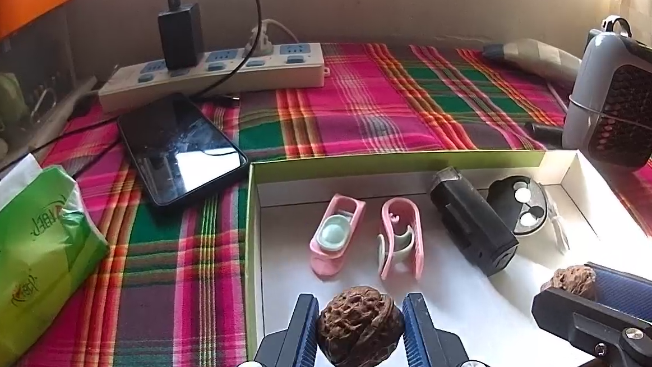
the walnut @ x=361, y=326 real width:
3 centimeters.
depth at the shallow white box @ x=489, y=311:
17 centimeters.
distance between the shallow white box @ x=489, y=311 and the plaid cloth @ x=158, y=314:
18 centimeters.
